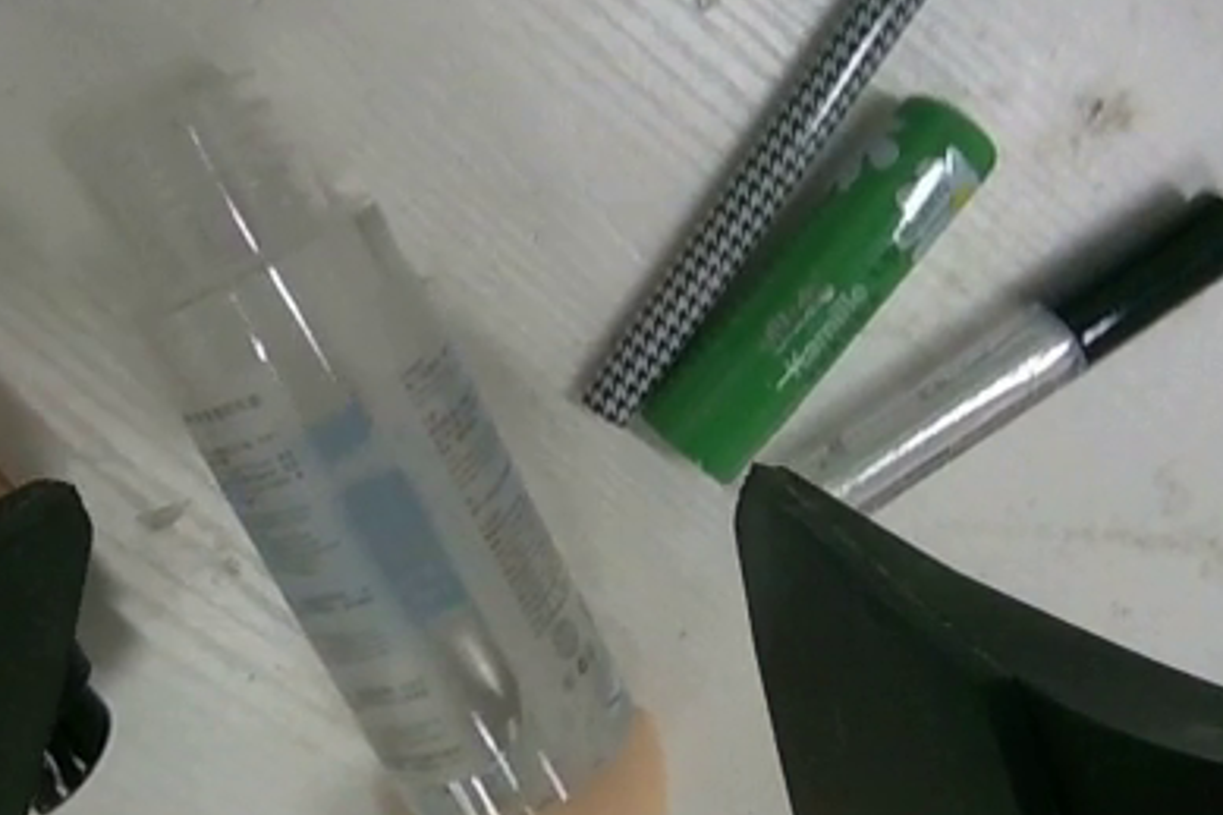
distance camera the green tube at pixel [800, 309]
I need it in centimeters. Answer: Somewhere near 19.3 cm.
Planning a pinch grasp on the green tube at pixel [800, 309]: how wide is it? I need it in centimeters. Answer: I'd estimate 1.7 cm.
